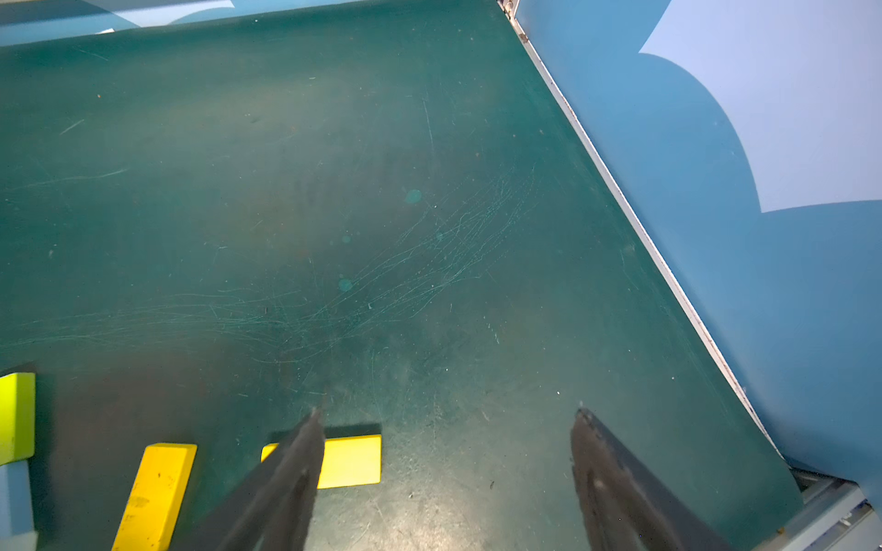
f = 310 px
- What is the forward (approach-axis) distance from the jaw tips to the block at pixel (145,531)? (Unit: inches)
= 2.1
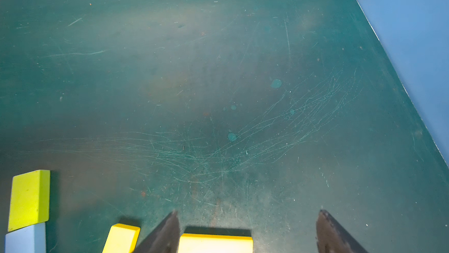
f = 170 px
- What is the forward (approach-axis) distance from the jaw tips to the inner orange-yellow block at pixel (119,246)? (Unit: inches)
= 2.6
